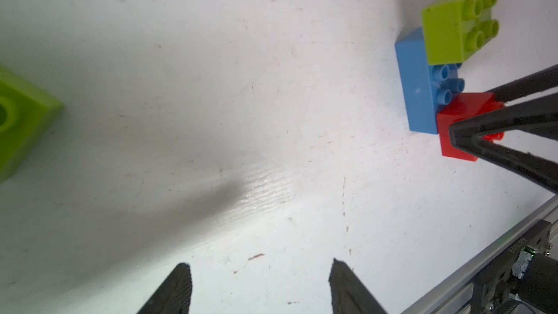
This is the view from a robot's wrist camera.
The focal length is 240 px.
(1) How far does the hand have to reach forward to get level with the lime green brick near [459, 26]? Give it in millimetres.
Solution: 74 millimetres
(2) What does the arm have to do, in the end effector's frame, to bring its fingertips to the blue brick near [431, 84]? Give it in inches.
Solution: right by 4.1 inches, up by 2.0 inches, forward by 3.4 inches
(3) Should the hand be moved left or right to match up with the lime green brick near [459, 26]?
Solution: right
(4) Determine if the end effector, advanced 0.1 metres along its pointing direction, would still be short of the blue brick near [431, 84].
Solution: no
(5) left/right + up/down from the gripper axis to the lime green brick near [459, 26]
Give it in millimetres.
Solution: right by 103 millimetres, up by 82 millimetres
